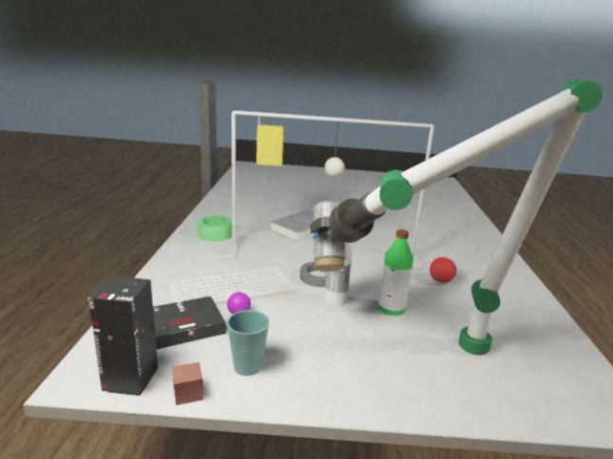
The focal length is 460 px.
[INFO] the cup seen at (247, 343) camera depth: 87 cm
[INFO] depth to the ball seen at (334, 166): 132 cm
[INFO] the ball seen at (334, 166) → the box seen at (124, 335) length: 74 cm
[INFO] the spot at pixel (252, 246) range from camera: 147 cm
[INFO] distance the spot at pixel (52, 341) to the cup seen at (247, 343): 157 cm
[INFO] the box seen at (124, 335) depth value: 80 cm
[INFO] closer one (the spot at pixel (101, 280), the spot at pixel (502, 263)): the spot at pixel (502, 263)
